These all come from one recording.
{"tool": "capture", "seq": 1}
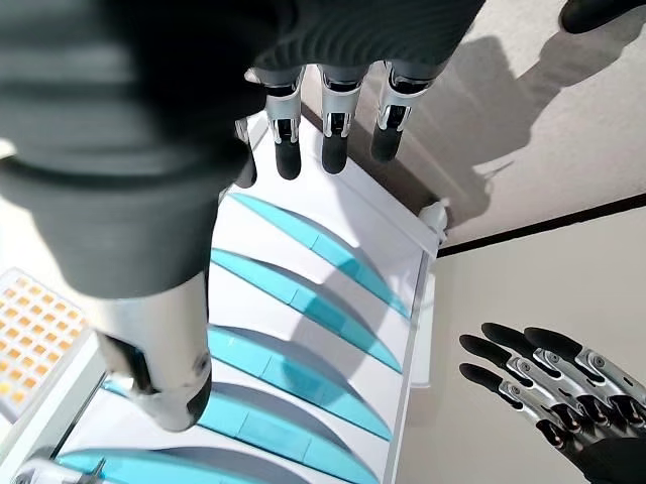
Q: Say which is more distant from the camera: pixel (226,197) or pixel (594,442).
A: Pixel (226,197), I'd say.
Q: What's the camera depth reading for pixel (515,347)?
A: 21.2 cm, roughly.
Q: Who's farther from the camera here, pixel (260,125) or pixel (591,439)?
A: Pixel (260,125) lies farther out.
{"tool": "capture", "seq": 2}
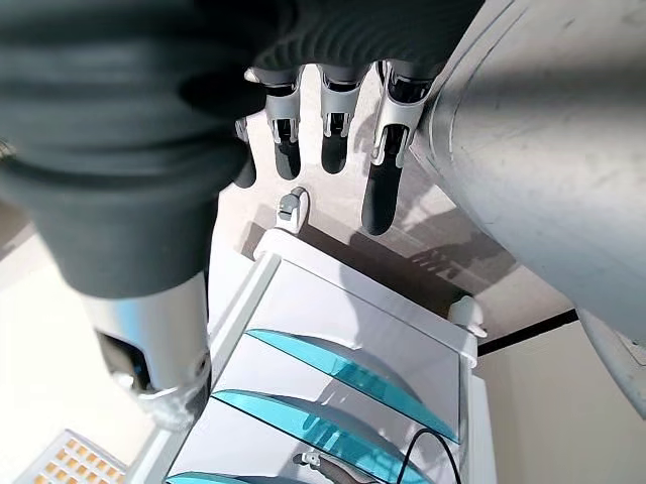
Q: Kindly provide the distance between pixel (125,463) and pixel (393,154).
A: About 61.0 cm, straight-line.
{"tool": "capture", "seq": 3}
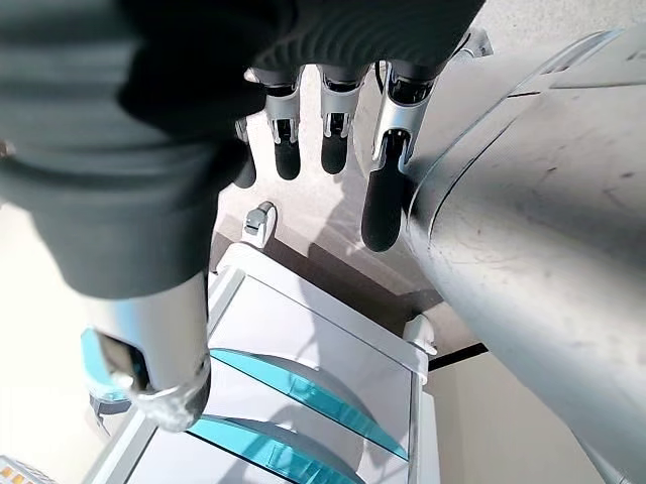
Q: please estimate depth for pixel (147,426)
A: Estimated at 47.1 cm.
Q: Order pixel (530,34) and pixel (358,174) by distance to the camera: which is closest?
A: Pixel (530,34) is closer to the camera.
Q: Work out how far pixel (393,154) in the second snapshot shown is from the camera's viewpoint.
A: 12.8 cm from the camera.
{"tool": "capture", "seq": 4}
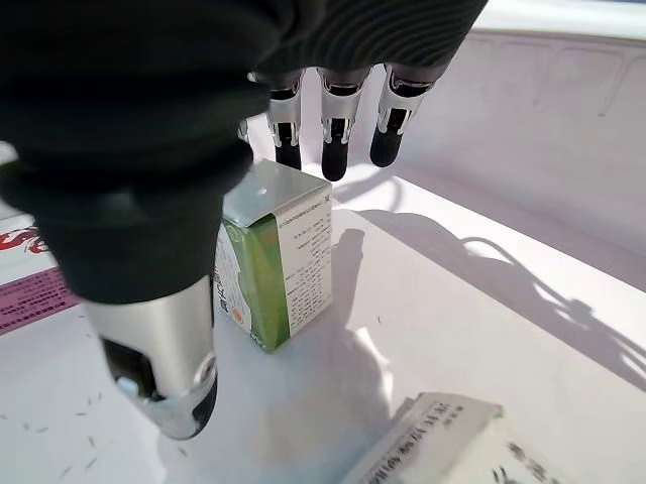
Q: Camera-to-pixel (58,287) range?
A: It's about 14.2 cm away.
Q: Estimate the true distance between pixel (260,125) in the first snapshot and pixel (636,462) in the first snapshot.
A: Somewhere around 59.8 cm.
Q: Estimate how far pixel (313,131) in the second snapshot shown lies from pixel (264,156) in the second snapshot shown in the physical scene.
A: It comes to 16.7 cm.
